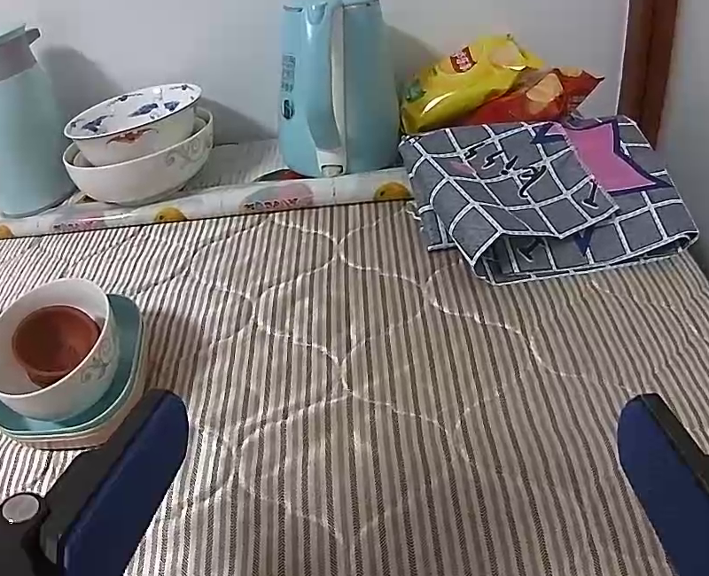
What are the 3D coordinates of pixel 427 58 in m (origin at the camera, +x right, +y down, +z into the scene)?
(0.095, -0.306, 0.681)

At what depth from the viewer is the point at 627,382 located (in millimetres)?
380

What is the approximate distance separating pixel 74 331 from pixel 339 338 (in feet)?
0.710

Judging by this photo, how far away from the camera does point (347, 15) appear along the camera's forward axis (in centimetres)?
50.7

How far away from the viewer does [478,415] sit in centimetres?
37.8

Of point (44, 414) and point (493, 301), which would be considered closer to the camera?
point (44, 414)

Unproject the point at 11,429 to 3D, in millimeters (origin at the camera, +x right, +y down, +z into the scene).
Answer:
(-262, 111, 346)

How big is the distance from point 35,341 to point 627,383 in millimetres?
460

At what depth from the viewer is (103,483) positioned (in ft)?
0.267

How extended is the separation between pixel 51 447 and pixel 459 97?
1.810 feet

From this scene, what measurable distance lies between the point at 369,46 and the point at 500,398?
385 mm

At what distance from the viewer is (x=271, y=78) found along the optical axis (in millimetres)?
691

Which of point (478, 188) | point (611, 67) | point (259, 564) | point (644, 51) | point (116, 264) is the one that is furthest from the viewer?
point (611, 67)

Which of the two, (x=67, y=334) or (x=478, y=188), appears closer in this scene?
(x=67, y=334)

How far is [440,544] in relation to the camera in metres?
0.308

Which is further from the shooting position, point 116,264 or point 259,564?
point 116,264

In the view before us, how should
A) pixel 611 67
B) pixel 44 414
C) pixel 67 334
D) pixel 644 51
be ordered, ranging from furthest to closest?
pixel 611 67
pixel 644 51
pixel 67 334
pixel 44 414

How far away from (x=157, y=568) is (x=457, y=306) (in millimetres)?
315

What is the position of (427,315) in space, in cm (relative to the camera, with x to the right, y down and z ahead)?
(6.1, 2.3, 45.5)

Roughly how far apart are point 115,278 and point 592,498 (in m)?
0.476

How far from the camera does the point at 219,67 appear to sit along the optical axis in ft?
2.218

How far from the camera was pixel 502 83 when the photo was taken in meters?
0.583

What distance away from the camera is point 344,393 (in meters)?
0.405
